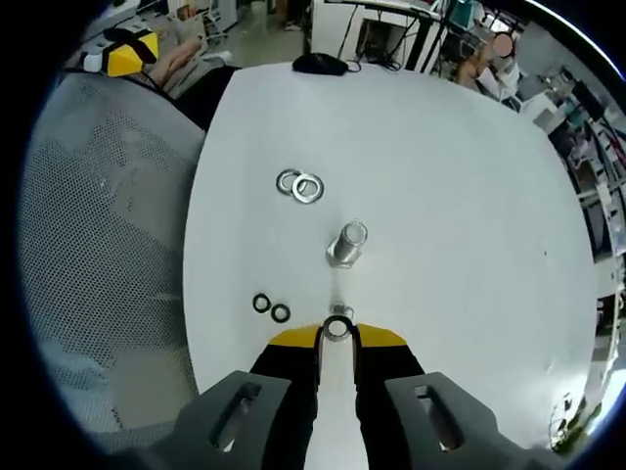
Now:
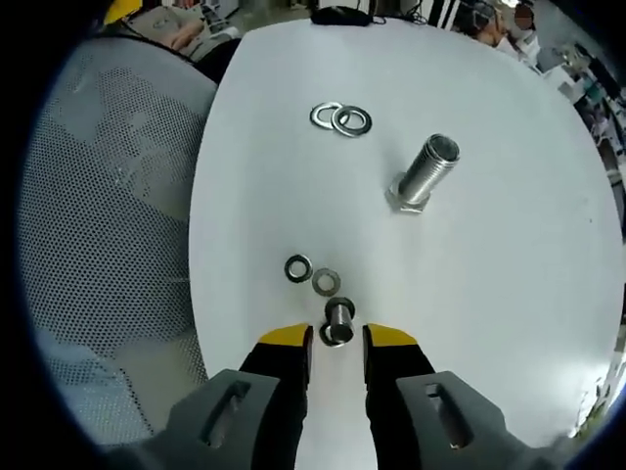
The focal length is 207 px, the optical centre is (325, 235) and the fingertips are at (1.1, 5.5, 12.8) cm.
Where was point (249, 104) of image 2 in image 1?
[230, 161]
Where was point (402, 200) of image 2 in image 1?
[337, 259]
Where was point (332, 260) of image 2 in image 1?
[285, 298]
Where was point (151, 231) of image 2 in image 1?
[136, 247]
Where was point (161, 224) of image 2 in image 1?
[146, 243]
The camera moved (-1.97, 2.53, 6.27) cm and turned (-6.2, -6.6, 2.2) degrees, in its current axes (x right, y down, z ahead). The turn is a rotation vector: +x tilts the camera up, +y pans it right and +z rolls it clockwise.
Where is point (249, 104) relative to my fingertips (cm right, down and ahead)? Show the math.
Match in image 1: (230, 161)
Lens distortion: too large to triangulate
Estimated depth: about 18.7 cm
Right of the camera: about -8.5 cm
Down from the camera: about -14.7 cm
Offset = (right, down, depth) - fingertips = (-8.5, -14.7, 18.7) - (1.1, 5.5, 12.8) = (-9.6, -20.2, 5.9) cm
Between the fingers? no
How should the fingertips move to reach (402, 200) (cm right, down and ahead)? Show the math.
Match in image 1: (337, 259)
Lens distortion: too large to triangulate
Estimated depth: about 14.3 cm
Right of the camera: about 5.6 cm
Down from the camera: about -2.6 cm
Offset = (right, down, depth) - fingertips = (5.6, -2.6, 14.3) - (1.1, 5.5, 12.8) = (4.5, -8.1, 1.5) cm
Between the fingers? no
